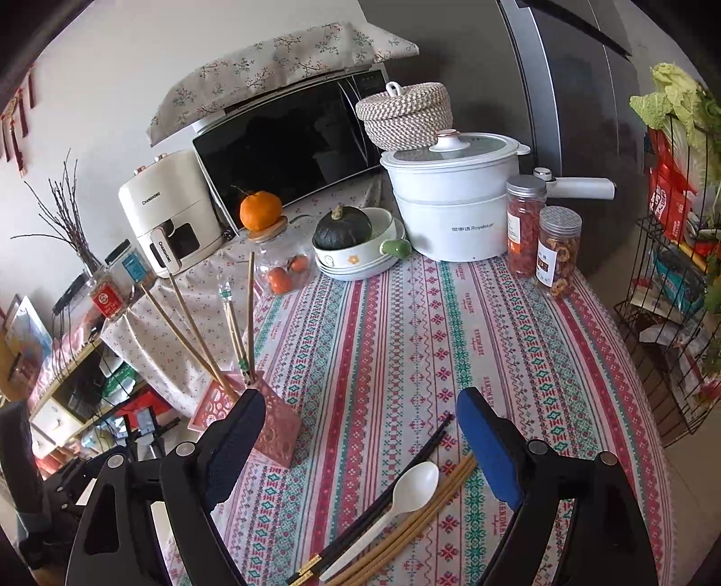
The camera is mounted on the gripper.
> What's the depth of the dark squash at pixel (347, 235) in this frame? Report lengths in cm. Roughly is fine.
Approximately 44 centimetres.
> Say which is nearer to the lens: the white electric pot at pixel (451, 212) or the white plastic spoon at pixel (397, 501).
The white plastic spoon.
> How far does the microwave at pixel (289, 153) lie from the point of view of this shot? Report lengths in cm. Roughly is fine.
Approximately 51 centimetres.
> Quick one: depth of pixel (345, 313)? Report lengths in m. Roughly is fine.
Approximately 0.44 metres.
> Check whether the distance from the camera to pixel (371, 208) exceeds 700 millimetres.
No.
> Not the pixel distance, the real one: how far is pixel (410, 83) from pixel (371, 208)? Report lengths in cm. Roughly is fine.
Approximately 39 centimetres.
